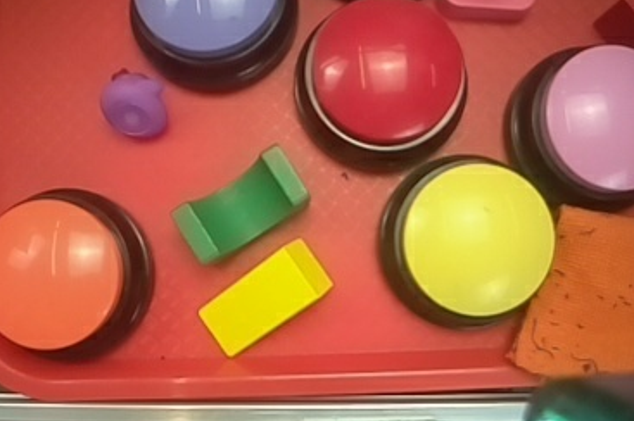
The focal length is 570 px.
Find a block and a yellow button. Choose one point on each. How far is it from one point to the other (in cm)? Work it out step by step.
Block: at (263, 295), depth: about 27.5 cm
Yellow button: at (479, 240), depth: about 25.6 cm
Difference in the image plane: about 10.2 cm
Depth difference = 27.5 - 25.6 = 1.9 cm
Straight-line distance = sqrt(difference in the image plane^2 + depth difference^2) = sqrt(10.2^2 + 1.9^2) = 10.4 cm
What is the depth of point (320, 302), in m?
0.291
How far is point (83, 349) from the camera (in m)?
0.275
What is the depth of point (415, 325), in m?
0.292
